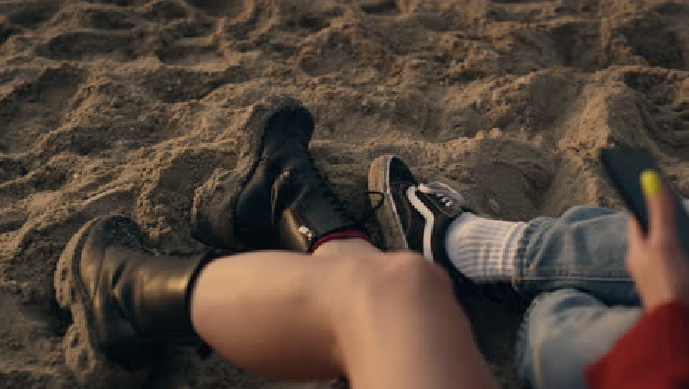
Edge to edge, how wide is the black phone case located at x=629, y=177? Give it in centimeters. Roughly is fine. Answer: about 6 cm
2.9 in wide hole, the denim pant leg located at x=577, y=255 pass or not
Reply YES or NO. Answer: NO
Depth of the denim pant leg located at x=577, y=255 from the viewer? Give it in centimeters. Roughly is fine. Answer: about 138 cm
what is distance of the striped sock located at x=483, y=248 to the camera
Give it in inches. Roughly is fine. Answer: about 58 in
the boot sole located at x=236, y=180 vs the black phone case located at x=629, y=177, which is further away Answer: the boot sole
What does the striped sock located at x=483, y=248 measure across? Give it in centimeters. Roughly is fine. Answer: about 10 cm
